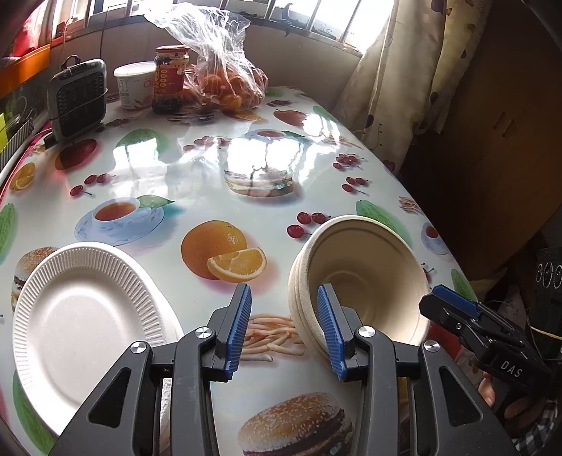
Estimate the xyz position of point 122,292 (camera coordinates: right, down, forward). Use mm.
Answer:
(-120, 48, 133)

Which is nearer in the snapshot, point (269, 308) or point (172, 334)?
point (172, 334)

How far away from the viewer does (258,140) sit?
35.4 cm

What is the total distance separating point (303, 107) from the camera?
50.4 cm

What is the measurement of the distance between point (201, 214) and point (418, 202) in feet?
3.325

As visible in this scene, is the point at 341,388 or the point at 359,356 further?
the point at 341,388

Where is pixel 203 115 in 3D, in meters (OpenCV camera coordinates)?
(-0.148, -0.216, 0.369)

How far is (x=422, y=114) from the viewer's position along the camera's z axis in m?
0.499

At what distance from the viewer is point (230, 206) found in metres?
0.245

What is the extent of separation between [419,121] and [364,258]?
0.575 metres

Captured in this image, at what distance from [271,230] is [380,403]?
0.682 ft

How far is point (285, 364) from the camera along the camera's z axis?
157 millimetres

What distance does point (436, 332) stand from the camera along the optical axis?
8.24 inches

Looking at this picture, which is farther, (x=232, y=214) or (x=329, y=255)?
(x=232, y=214)

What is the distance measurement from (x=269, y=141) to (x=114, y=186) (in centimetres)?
25.5

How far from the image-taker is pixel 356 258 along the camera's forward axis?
0.204 m

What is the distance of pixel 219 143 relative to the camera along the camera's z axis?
0.319m

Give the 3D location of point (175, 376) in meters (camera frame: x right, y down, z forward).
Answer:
(-0.033, 0.046, 0.052)

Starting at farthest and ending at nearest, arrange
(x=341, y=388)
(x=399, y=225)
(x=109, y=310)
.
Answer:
(x=399, y=225)
(x=341, y=388)
(x=109, y=310)

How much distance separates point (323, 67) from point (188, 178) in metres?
0.665

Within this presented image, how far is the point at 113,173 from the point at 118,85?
0.247 meters

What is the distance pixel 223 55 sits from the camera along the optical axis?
352mm

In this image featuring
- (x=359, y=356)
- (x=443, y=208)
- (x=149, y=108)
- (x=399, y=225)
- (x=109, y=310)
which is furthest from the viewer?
(x=443, y=208)
